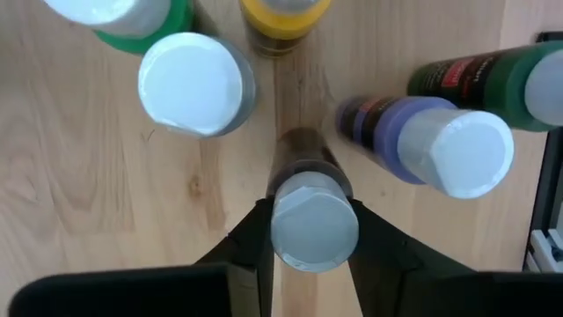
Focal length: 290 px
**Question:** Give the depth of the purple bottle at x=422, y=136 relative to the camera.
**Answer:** approximately 8.5 centimeters

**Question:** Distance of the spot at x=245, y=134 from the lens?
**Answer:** approximately 17.2 centimeters

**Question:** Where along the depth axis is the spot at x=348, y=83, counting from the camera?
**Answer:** approximately 16.8 centimeters

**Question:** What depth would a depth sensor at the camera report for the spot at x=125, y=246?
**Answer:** approximately 18.6 centimeters

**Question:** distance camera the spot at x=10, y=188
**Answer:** approximately 17.0 centimeters

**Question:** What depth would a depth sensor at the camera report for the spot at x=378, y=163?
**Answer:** approximately 11.9 centimeters

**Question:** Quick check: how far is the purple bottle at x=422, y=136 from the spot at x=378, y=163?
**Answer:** approximately 3.4 centimeters

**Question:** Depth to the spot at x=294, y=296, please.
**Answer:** approximately 20.5 centimeters

